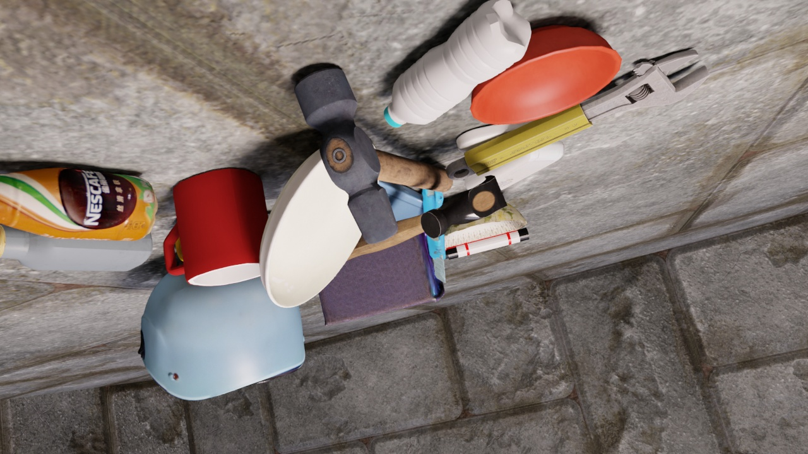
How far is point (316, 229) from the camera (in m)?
0.553
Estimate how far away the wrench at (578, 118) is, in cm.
59.3
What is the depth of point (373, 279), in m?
0.877
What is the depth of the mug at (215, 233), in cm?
58.8
